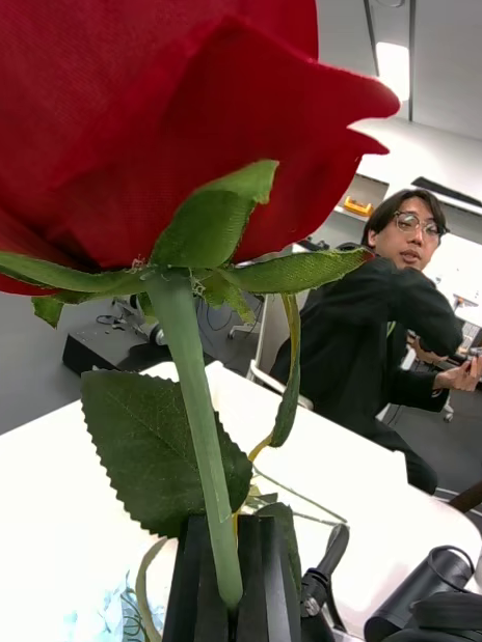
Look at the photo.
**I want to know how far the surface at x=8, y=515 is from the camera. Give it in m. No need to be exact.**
I'd estimate 0.45 meters.

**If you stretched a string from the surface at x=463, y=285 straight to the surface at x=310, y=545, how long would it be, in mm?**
I'd say 2233 millimeters.

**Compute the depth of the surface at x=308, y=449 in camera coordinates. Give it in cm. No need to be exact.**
Close to 72 centimeters.

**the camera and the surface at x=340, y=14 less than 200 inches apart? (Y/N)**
Y

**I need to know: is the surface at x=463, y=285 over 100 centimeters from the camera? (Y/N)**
Y

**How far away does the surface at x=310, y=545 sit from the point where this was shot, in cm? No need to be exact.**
Close to 57 centimeters.

